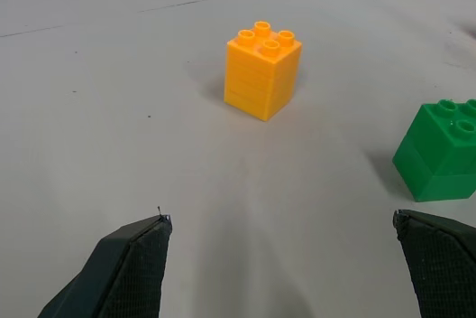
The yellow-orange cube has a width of 0.043 m.
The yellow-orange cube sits 0.189 m from the camera.
